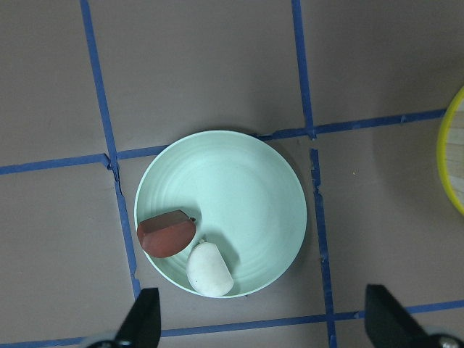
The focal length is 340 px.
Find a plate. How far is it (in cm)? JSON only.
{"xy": [226, 177], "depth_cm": 40.8}
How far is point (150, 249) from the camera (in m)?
0.37
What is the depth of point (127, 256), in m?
0.44
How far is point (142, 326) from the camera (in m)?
0.12
